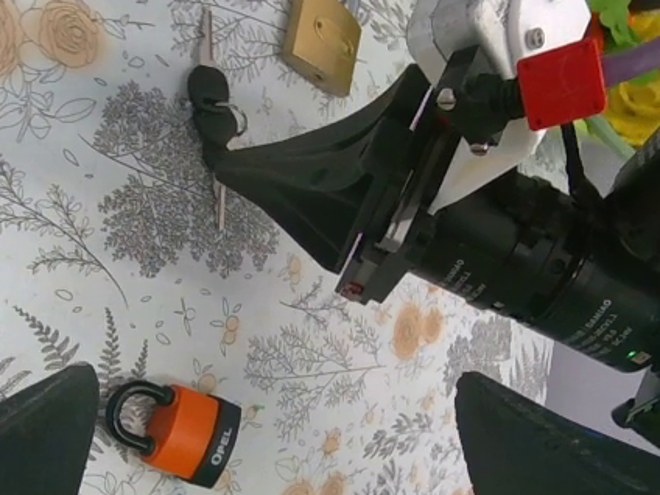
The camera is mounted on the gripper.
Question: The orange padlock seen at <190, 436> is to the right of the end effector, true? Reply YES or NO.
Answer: NO.

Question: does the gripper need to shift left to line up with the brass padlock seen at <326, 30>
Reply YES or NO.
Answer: NO.

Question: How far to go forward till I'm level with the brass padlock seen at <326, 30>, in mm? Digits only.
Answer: 268

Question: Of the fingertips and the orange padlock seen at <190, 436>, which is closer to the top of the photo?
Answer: The fingertips.

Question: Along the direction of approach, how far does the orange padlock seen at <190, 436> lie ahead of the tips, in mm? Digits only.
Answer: 63

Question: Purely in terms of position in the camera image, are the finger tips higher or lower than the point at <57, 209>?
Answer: Lower.

